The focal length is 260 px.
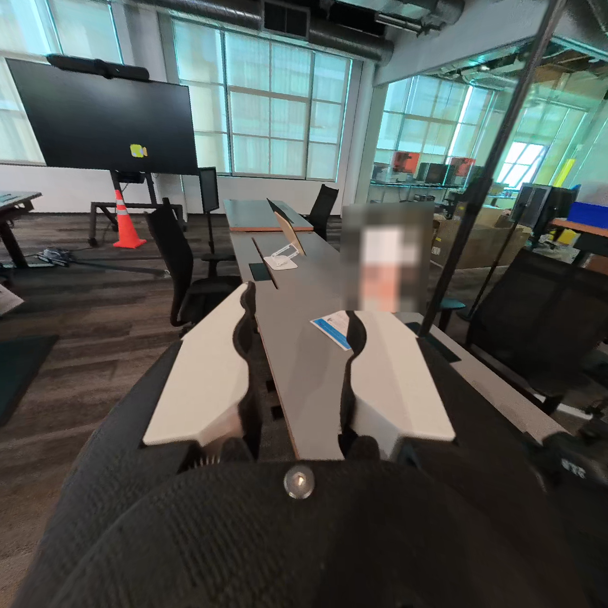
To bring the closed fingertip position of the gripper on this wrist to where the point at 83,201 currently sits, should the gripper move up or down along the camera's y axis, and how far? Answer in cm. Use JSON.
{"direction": "up", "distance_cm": 176.3}

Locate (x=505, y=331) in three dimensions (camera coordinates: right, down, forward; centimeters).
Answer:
(100.1, 13.4, 126.5)

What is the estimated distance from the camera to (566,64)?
3.51 metres

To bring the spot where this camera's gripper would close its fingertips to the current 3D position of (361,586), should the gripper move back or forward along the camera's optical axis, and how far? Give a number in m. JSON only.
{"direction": "back", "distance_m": 0.115}

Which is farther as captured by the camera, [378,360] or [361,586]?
[378,360]

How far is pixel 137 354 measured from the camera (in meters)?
1.79

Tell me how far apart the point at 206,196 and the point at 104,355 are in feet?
4.40

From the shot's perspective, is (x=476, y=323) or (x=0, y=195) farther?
(x=0, y=195)

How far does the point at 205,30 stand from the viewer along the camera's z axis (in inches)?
153.27

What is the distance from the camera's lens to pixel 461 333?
233.1 centimetres

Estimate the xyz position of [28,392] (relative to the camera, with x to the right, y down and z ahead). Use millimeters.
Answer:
(-1579, 506, 1464)

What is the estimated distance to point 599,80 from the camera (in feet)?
11.52

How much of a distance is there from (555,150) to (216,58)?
19.345 feet

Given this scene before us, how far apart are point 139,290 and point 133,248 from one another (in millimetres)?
1292

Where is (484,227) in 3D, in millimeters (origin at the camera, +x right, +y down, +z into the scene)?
(2770, -1177, 3911)

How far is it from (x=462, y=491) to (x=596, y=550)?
58.6cm

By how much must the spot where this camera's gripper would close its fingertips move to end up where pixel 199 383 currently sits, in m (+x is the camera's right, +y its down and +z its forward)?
(-0.029, 0.037, -0.078)

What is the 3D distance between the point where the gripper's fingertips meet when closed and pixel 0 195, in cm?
351.7

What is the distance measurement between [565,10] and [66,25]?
5.76 m

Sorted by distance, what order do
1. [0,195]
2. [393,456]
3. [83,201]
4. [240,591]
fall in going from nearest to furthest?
1. [240,591]
2. [393,456]
3. [0,195]
4. [83,201]

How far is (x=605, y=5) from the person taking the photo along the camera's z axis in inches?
83.80

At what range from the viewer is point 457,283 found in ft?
10.79

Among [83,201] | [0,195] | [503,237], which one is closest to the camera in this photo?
[0,195]

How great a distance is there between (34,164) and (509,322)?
20.724 feet

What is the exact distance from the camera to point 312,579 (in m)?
0.04

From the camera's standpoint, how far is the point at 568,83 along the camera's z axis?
3.77 m

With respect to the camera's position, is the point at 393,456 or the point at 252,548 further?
the point at 393,456
